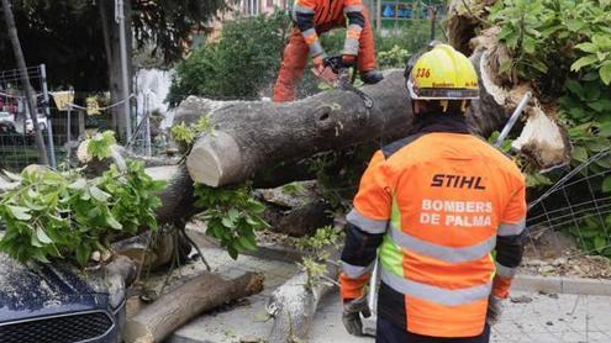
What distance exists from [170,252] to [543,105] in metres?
3.70

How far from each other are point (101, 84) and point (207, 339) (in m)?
14.3

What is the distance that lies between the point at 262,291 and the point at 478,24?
3.94 m

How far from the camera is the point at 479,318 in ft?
10.4

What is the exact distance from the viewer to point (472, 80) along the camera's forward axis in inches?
128

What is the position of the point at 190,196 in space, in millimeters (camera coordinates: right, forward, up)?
(-874, 5889, -194)

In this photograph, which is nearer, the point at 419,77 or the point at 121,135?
the point at 419,77

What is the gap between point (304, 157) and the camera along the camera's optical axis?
6413 millimetres

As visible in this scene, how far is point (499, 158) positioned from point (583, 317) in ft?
11.1

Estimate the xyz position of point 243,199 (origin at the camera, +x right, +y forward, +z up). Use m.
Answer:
(-0.47, 5.96, -0.21)

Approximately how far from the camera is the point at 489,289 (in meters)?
3.25

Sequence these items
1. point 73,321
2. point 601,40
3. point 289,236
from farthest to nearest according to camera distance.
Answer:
point 289,236, point 601,40, point 73,321

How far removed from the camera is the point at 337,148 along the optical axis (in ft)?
22.0

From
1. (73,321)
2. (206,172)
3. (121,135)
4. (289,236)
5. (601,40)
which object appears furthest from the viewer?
(121,135)

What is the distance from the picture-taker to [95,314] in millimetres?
4629

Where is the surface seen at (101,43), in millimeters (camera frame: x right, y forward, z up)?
(-4875, 18160, 3057)

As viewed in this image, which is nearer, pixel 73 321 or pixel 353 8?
pixel 73 321

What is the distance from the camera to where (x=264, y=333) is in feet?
18.6

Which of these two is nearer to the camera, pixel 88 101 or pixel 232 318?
pixel 232 318

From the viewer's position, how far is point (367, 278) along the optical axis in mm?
3369

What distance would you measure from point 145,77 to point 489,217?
23.2 metres

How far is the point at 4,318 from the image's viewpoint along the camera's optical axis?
4.14 meters

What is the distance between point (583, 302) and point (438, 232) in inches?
154
